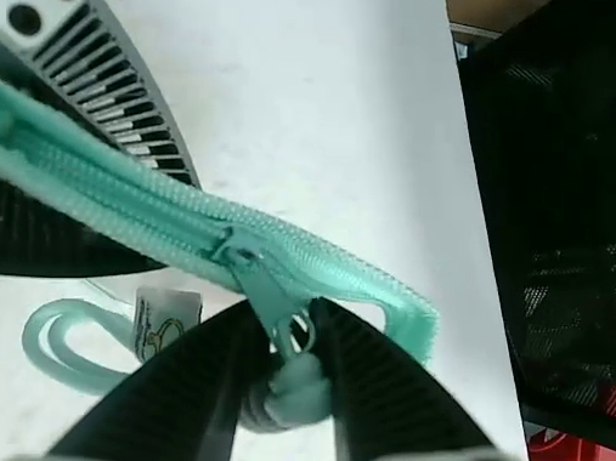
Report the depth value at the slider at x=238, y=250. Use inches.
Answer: 5.2 inches.
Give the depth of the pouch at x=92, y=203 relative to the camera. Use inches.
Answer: 5.2 inches.
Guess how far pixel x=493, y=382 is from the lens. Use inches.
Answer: 21.7 inches.
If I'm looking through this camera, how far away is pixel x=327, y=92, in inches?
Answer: 18.0 inches.
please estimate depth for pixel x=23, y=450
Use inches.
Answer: 12.1 inches.
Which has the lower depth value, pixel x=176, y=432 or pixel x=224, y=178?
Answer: Pixel x=176, y=432.
